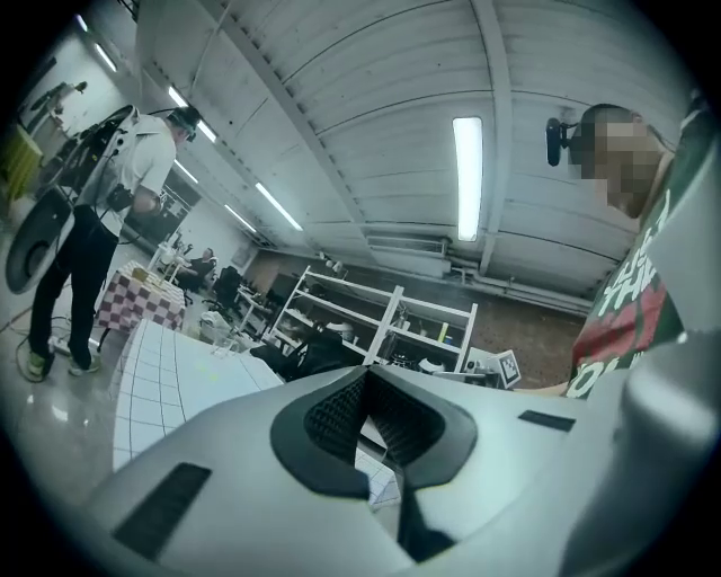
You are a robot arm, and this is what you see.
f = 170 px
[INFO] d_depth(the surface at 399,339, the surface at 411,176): 0.86 m.
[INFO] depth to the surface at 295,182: 2.56 m.
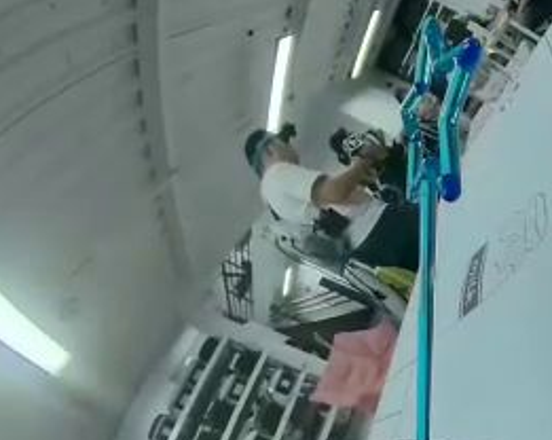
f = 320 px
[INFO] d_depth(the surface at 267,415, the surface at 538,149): 2.57 m.
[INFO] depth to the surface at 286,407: 2.84 m.
